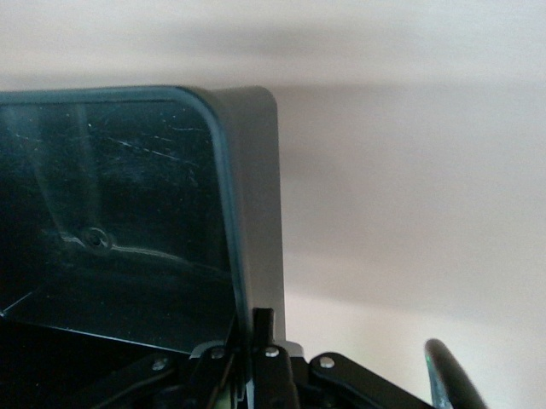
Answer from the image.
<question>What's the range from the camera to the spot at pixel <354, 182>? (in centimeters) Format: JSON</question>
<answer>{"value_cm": 34.9}</answer>
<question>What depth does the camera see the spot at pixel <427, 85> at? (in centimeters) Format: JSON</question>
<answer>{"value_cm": 28.5}</answer>
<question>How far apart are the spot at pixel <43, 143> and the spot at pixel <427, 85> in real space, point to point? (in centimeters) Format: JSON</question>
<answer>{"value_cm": 31.2}</answer>
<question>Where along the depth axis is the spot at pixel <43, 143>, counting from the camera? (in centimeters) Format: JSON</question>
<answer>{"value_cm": 24.0}</answer>
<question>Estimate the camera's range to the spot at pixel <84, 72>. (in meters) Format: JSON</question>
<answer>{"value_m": 0.375}</answer>
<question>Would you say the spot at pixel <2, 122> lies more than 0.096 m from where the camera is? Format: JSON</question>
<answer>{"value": true}</answer>
